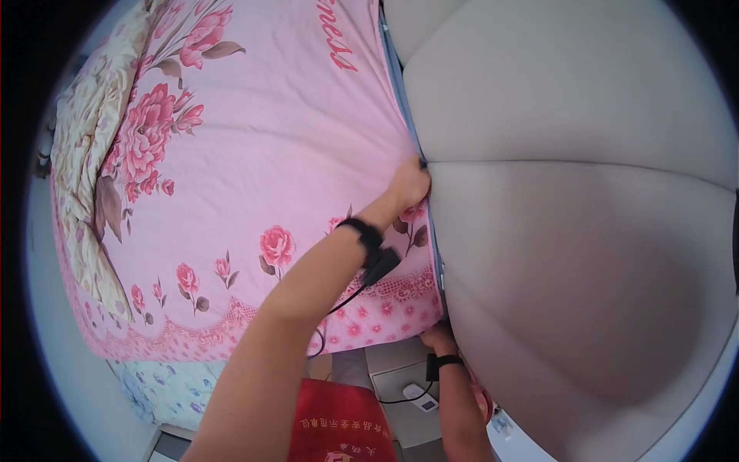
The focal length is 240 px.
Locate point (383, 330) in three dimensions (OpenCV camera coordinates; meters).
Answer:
(-0.015, 0.198, 0.507)

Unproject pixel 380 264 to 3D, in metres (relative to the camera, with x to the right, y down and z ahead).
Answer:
(-0.014, 0.033, 0.343)

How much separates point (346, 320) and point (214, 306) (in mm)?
331

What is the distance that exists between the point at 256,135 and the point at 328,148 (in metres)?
0.152

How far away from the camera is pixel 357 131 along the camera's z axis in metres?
0.410

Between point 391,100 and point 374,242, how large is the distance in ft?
0.955

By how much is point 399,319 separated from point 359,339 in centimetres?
10.7

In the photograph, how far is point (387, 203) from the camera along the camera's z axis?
33.3 centimetres

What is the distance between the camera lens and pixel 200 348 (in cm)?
45.0

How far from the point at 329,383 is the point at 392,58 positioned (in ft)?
2.537

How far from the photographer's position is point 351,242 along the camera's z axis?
0.294 m

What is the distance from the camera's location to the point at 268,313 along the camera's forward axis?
0.727ft

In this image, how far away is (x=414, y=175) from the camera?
14.99 inches

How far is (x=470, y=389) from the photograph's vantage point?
0.371 meters

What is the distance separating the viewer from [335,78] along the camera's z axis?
14.91 inches

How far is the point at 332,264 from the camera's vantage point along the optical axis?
268 mm

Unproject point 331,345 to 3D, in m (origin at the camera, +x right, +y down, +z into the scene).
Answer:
(-0.138, 0.244, 0.510)

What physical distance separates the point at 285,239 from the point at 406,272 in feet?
0.819
